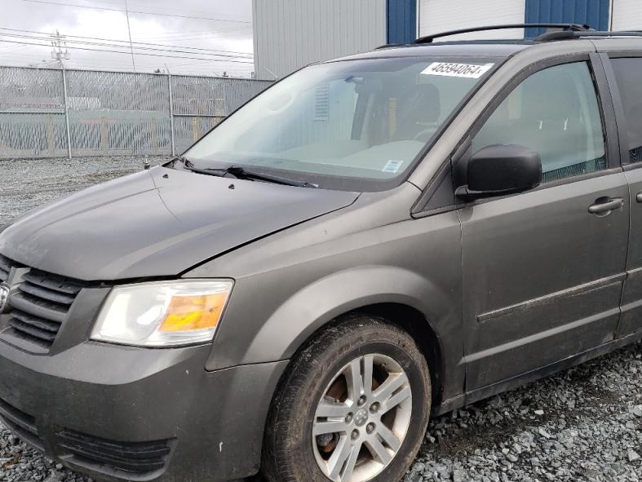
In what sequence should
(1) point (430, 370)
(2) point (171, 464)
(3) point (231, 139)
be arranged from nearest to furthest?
(2) point (171, 464), (1) point (430, 370), (3) point (231, 139)

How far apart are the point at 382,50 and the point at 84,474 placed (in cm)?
259

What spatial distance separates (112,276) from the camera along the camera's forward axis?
2.57m

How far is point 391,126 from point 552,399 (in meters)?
1.65

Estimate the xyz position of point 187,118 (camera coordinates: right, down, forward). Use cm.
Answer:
(-403, -370, 2422)

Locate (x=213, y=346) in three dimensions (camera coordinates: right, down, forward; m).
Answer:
(-0.34, 0.34, 2.49)

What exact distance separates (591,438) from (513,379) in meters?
0.51

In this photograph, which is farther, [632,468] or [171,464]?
[632,468]

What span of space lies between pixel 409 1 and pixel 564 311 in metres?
17.6

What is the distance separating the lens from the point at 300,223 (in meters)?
2.75

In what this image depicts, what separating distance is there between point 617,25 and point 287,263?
1452 centimetres

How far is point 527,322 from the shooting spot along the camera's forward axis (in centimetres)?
327

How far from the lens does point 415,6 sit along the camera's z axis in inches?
776

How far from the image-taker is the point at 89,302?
2580 millimetres

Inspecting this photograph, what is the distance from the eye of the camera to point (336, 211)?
2.82 meters

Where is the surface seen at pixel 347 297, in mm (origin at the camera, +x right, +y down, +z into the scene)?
(95, 196, 2696)

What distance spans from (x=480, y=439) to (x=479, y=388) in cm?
38

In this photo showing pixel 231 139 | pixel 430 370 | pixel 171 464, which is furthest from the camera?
pixel 231 139

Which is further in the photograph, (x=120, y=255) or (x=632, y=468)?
(x=632, y=468)

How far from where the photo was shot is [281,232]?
8.84 ft

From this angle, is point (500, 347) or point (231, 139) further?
point (231, 139)

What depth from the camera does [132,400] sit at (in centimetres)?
244

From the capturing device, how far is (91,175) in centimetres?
1668
